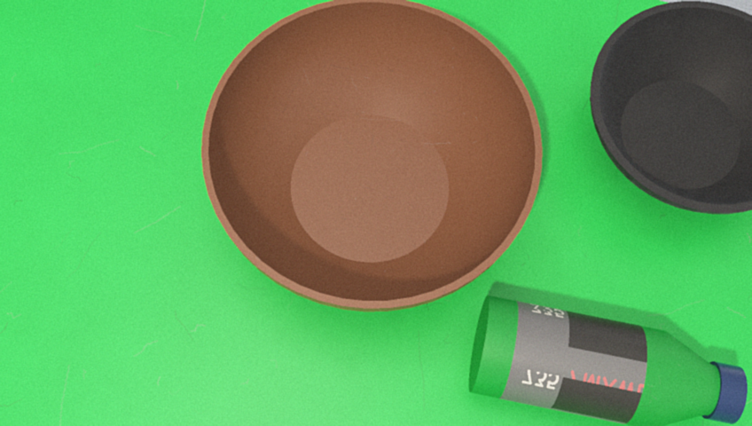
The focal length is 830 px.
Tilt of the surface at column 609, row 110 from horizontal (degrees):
52 degrees
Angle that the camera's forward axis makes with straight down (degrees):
20 degrees
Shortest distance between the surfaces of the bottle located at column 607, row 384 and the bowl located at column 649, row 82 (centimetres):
6.6 cm
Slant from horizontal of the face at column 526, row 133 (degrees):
82 degrees
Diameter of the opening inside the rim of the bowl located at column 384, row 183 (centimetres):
16.8 cm
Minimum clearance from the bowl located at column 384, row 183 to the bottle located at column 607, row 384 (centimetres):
1.4 cm
